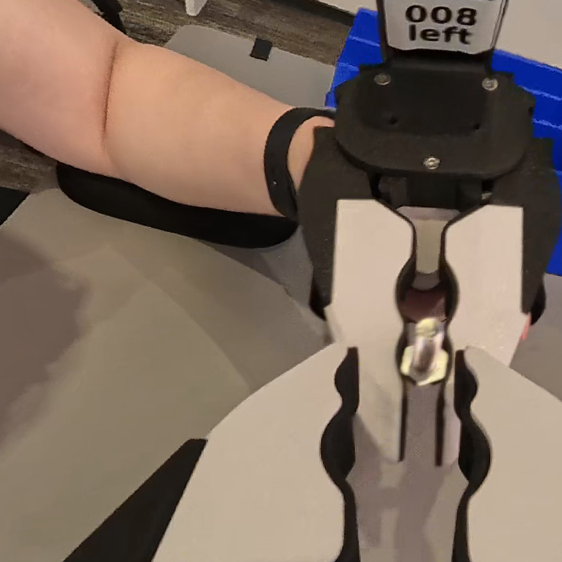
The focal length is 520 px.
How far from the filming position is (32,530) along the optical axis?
27.7 centimetres

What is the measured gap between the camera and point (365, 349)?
0.533 feet

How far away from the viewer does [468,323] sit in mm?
159

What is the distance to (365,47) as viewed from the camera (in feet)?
1.869

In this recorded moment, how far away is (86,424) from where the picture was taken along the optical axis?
0.323m

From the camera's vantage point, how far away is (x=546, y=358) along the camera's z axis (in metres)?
0.383

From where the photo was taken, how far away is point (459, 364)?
0.110 meters
